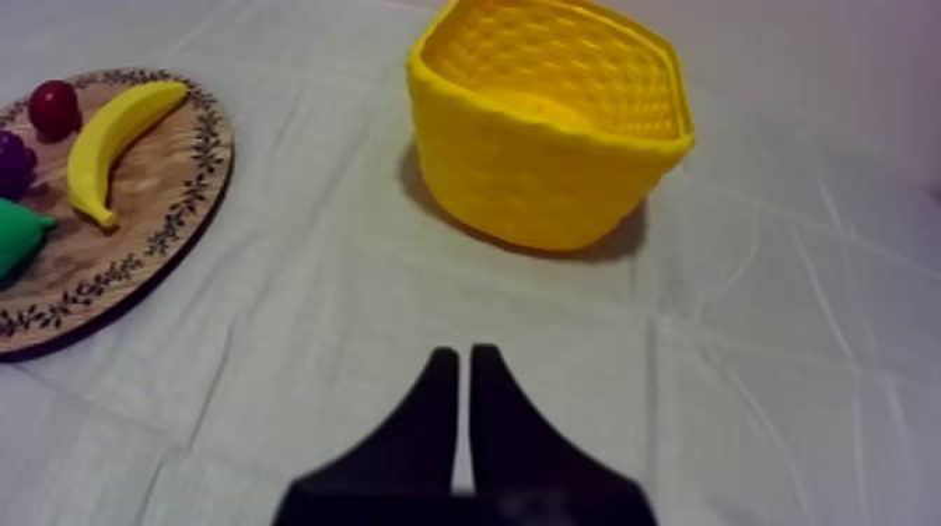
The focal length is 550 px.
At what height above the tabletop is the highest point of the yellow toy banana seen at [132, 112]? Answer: Its top is 1.4 inches up.
